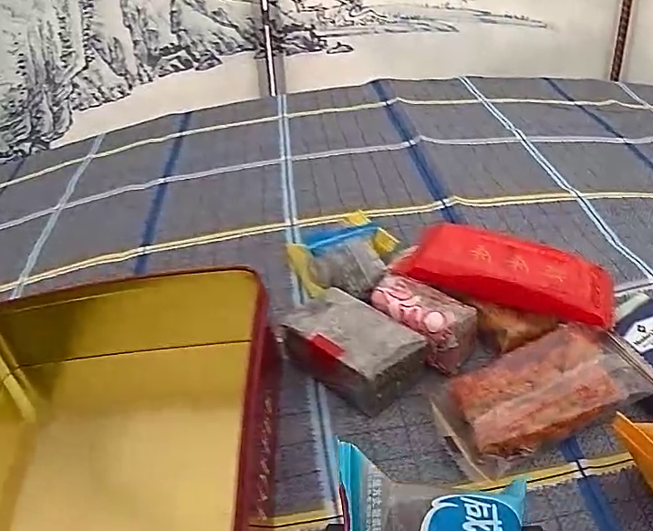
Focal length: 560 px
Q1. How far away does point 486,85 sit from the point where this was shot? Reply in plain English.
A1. The estimated depth of point 486,85 from the camera is 0.608 metres.

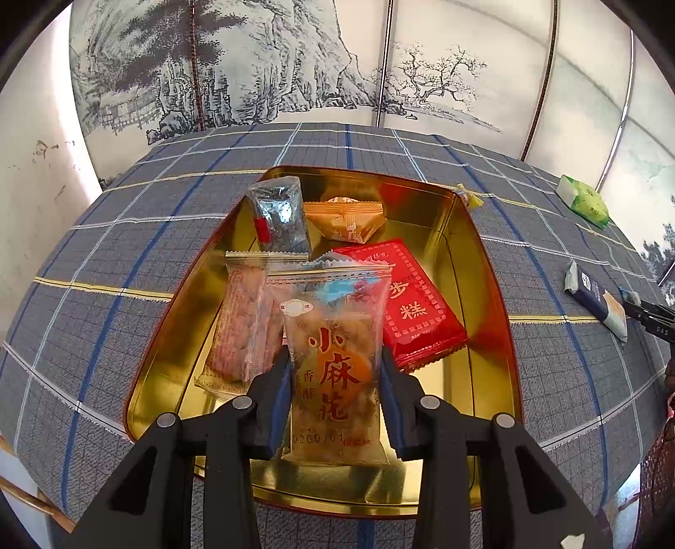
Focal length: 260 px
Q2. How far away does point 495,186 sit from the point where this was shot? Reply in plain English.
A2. The estimated depth of point 495,186 from the camera is 0.357 metres.

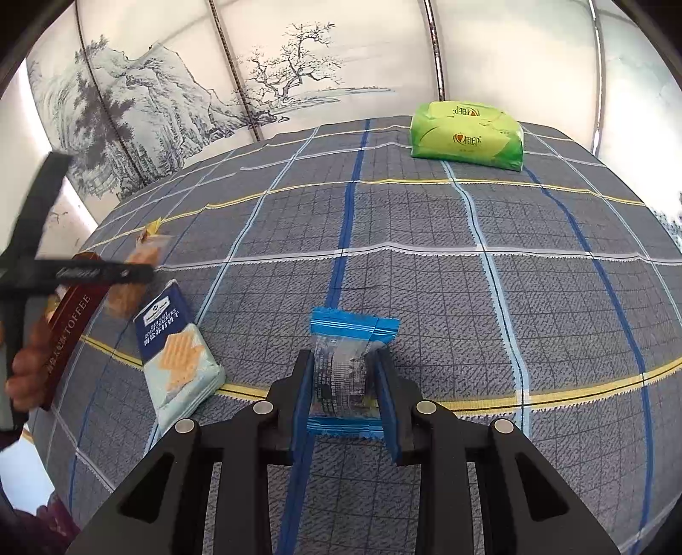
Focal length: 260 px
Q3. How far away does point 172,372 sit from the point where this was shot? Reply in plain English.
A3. The estimated depth of point 172,372 from the camera is 0.132 metres.

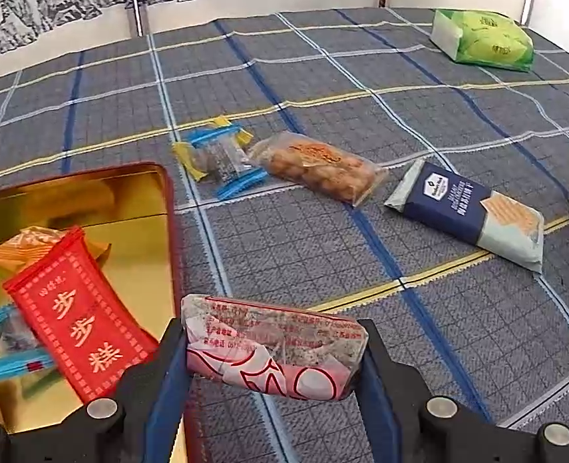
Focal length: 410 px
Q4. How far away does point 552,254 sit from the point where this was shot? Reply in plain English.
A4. The estimated depth of point 552,254 from the camera is 0.265 metres.

